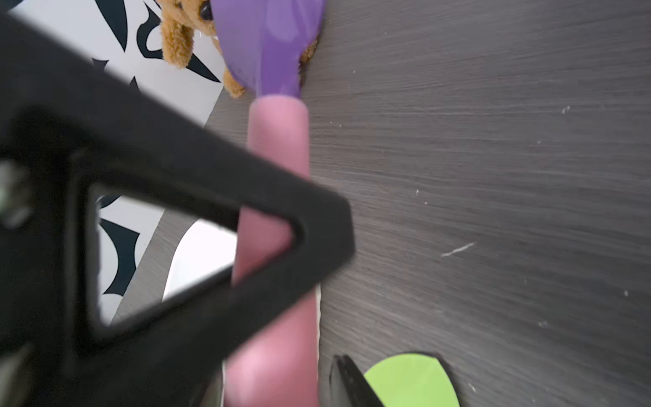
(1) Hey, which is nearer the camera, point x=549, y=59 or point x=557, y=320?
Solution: Point x=557, y=320.
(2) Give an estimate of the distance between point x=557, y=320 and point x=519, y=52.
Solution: 20.1 cm.
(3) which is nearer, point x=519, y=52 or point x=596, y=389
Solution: Point x=596, y=389.
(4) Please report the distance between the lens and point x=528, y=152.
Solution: 23.6 cm.
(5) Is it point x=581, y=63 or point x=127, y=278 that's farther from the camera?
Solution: Point x=127, y=278.
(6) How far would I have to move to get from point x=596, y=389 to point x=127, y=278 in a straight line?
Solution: 57.5 cm.
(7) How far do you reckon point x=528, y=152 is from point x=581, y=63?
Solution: 7.4 cm.
